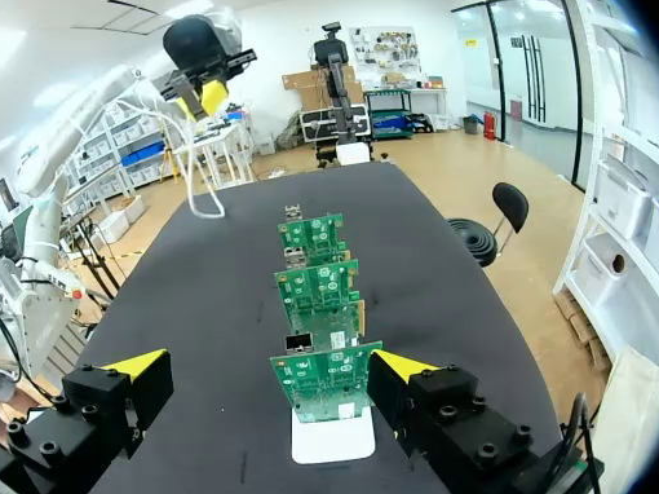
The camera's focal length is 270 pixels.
i need the depth for the point at (128, 404)
No need to be exact.
approximately 0.05 metres

i need the depth for the point at (247, 135)
No need to be exact.
approximately 3.31 metres

i need the depth for the point at (67, 298)
No need to be exact.
approximately 0.46 metres

i need the depth for the point at (270, 242)
No need to be exact.
approximately 0.52 metres

